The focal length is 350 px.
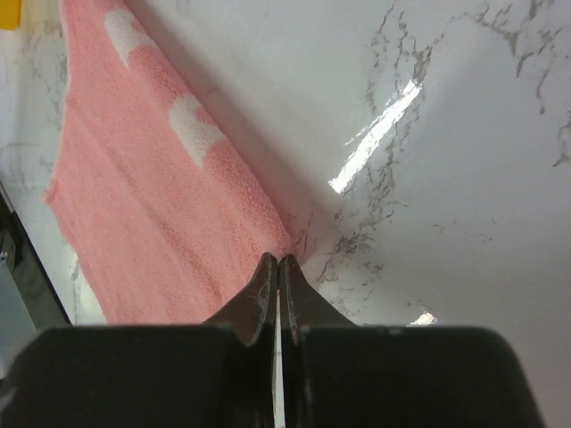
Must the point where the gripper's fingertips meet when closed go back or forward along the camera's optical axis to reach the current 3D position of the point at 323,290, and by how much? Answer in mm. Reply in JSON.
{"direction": "forward", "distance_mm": 19}

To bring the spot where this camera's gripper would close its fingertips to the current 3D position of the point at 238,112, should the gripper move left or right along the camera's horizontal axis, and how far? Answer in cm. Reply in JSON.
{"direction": "left", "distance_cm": 2.2}

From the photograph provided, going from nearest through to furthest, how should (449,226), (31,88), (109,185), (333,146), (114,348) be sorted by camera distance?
1. (114,348)
2. (449,226)
3. (333,146)
4. (109,185)
5. (31,88)

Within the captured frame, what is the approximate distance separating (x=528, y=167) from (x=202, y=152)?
132 mm

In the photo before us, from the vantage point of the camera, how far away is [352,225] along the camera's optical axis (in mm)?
151

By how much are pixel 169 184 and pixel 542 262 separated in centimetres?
18.6

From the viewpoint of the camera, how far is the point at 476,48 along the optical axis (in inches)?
4.36

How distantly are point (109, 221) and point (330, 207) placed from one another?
19.9 centimetres

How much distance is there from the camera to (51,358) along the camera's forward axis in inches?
1.27

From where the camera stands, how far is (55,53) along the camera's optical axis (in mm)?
307

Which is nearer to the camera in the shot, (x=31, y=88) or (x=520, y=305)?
(x=520, y=305)

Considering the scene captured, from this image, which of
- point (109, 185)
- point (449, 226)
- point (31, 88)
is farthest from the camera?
point (31, 88)

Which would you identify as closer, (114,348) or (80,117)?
(114,348)

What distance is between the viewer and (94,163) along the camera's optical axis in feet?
0.896

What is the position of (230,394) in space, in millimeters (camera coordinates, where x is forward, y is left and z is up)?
(42, 6, -22)

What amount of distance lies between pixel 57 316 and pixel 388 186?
47.4 cm

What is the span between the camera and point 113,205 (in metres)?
0.265

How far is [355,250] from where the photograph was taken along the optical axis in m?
0.152

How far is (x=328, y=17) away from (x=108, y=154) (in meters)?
0.190

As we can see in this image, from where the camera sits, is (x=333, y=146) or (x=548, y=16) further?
(x=333, y=146)

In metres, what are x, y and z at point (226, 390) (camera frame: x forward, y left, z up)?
(0.039, 0.006, -0.020)

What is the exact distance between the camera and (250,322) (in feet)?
0.263

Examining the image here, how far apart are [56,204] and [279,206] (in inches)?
10.96

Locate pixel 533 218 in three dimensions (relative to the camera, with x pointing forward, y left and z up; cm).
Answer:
(10.9, -7.9, -0.1)

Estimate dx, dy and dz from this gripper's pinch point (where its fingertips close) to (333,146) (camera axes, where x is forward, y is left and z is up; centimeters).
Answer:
(0.1, -2.3, 5.0)

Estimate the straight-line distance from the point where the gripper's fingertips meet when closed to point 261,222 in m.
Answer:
0.020

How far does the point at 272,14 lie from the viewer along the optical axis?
6.18 inches
